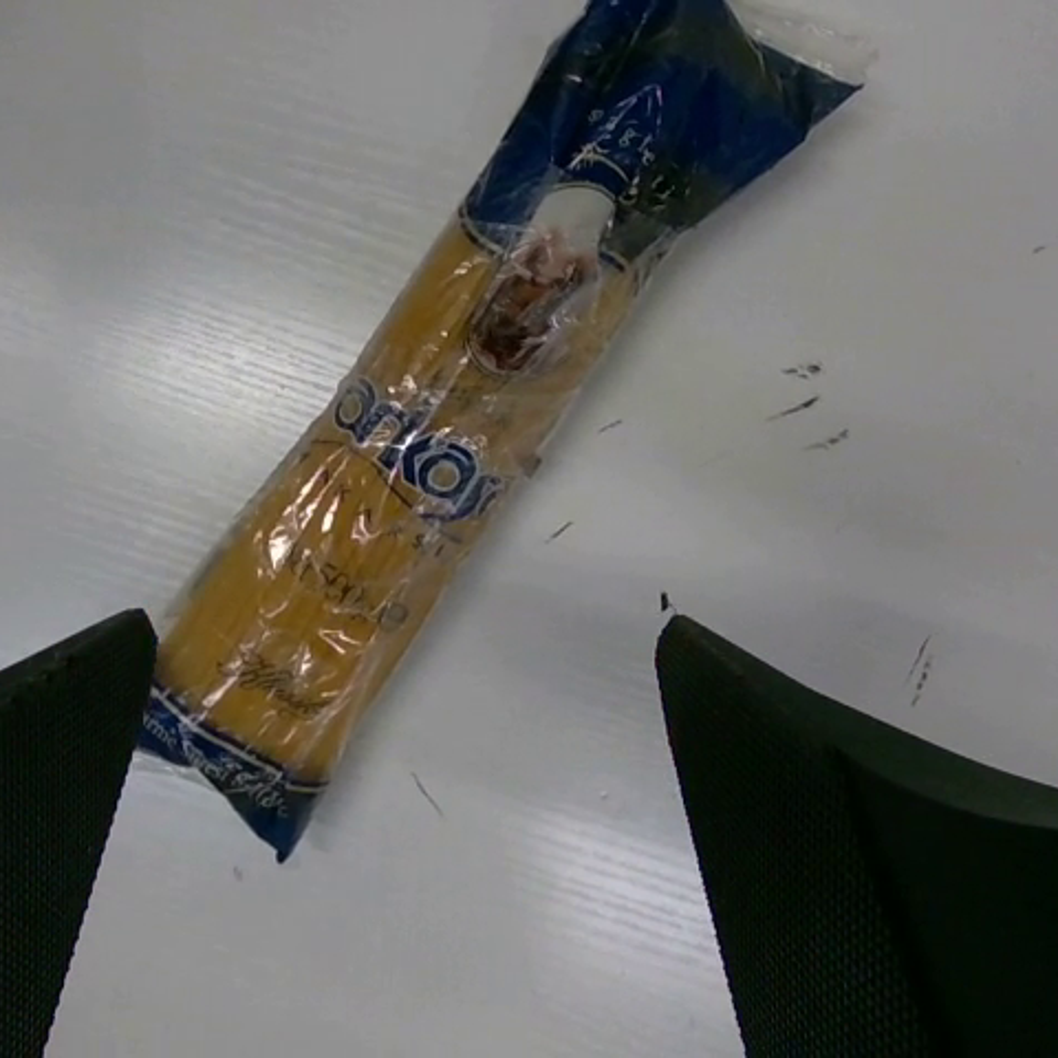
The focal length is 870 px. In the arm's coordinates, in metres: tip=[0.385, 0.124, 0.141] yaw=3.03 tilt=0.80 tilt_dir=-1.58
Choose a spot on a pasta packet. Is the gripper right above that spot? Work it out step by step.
Pasta packet: at (664, 104)
Spot straight below the gripper: (459, 562)
Error right in the picture ≈ 0.054 m
Error up in the picture ≈ 0.120 m
Picture right, in the arm's axes = (cos(yaw), sin(yaw)) = (cos(3.03), sin(3.03)) = (-0.994, 0.111)
Picture up, in the arm's axes = (-sin(yaw), cos(yaw)) = (-0.111, -0.994)
Move = error right * picture right + error up * picture up = 0.054 * (-0.994, 0.111) + 0.120 * (-0.111, -0.994) = (-0.067, -0.113) m
Goal = tip + move = (0.385, 0.124) + (-0.067, -0.113) = (0.318, 0.011) m
Distance to move = sqrt((-0.067)^2 + (-0.113)^2) = 0.131 m
Lined up (within 0.02 m)? 0.131 >= 0.02, so no
